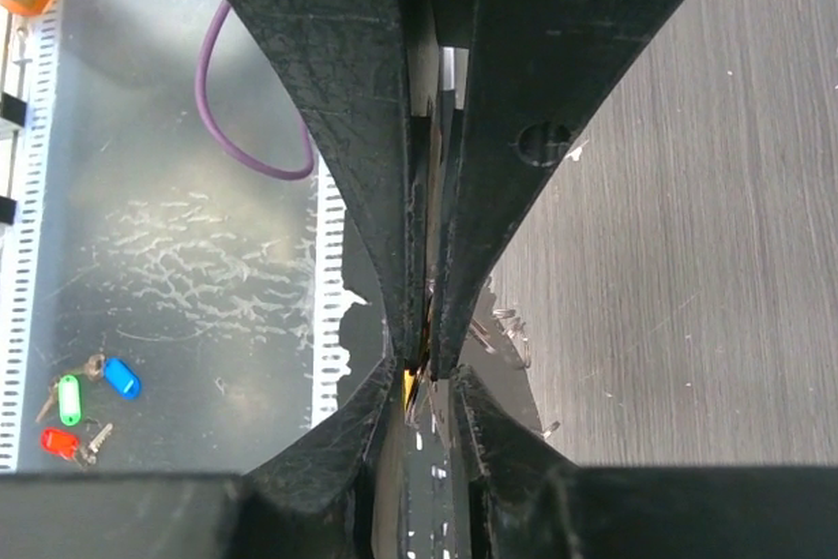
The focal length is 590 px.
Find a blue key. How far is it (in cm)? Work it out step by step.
Location: (120, 378)
Edge pixels: (106, 363), (138, 395)
Apparent span = sqrt((138 - 106)^2 + (395 - 363)^2) = 45 px
Physical span ≈ 4.5 cm
Distance from the camera = focal length * physical span / apparent span = 590 * 4.5 / 45 = 59.0 cm
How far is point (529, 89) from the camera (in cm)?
7.5
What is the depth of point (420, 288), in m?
0.122
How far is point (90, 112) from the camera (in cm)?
63.2
